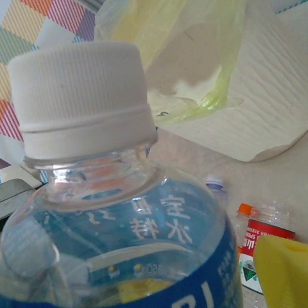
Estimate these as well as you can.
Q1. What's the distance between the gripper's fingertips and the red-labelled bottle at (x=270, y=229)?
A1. About 12.2 inches

